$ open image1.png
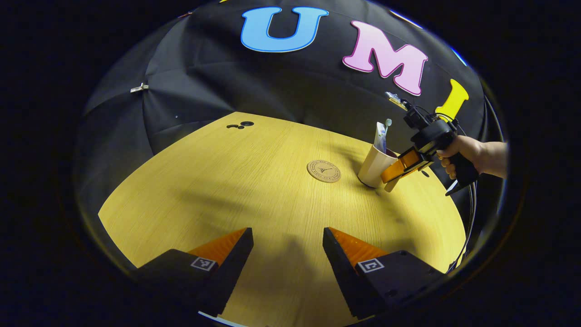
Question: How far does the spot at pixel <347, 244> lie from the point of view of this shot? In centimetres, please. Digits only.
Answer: 10

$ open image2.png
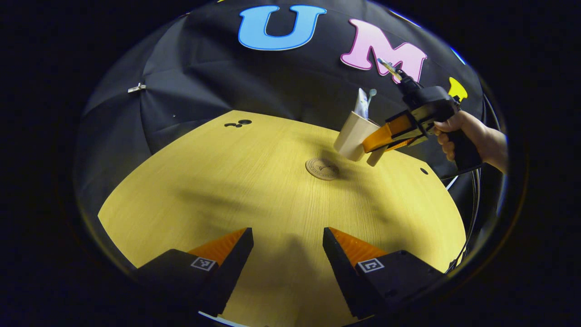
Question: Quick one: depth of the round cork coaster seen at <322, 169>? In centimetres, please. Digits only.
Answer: 36

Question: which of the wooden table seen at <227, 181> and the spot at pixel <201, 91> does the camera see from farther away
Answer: spot at pixel <201, 91>

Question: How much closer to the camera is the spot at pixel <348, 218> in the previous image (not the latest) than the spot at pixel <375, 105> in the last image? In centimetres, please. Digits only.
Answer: 22

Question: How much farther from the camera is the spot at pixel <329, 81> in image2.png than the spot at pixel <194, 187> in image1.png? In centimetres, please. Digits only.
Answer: 19

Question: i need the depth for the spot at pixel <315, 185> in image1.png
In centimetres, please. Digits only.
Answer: 31

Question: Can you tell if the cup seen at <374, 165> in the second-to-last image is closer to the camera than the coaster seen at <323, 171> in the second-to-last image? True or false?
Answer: True

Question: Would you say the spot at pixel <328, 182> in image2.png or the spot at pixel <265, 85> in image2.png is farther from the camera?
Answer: spot at pixel <265, 85> in image2.png

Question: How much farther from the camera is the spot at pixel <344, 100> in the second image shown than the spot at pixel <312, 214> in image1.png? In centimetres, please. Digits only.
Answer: 24

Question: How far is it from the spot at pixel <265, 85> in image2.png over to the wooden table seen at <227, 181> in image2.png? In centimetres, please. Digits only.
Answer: 46

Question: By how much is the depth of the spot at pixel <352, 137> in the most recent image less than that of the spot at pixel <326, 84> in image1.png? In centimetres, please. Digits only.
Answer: 19

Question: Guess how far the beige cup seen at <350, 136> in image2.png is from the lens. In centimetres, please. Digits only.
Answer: 26

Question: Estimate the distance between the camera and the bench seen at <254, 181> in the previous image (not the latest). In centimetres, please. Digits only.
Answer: 29

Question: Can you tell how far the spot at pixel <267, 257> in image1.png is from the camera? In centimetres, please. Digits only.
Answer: 17

